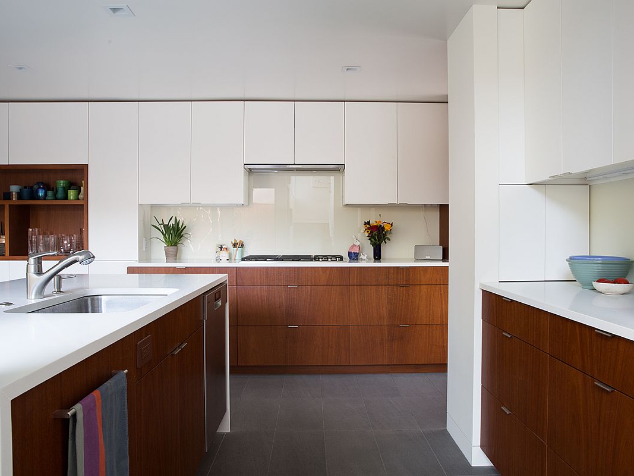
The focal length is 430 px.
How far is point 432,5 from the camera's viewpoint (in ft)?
7.74

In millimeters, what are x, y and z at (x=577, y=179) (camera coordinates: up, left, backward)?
(312, -1406, -2299)

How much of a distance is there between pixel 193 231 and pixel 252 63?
6.31 ft

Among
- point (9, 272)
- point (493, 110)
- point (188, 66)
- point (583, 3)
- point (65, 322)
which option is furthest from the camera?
point (9, 272)

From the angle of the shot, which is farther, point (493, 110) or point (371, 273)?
point (371, 273)

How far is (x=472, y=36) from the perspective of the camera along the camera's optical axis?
92.4 inches

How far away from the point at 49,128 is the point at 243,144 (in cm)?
177

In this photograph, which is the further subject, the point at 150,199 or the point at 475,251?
the point at 150,199

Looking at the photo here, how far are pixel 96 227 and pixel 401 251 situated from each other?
293 centimetres

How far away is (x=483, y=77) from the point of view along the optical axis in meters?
2.32

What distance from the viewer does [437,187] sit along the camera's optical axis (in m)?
4.03

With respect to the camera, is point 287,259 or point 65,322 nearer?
point 65,322

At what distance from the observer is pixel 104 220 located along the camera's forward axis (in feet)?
13.4

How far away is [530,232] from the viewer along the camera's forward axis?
2345mm

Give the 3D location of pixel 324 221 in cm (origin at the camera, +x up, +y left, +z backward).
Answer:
(17, -8, -447)

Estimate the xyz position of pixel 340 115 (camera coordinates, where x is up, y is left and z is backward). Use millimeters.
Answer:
(1132, -222, -4022)

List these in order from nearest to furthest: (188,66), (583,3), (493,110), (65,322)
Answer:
(65,322)
(583,3)
(493,110)
(188,66)

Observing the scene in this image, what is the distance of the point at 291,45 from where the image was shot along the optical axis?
9.53 ft

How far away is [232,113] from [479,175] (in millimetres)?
2529

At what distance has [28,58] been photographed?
317 cm

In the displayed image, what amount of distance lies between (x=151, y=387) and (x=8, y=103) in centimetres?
381

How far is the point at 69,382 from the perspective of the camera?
1.02 metres

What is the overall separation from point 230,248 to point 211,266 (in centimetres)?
64
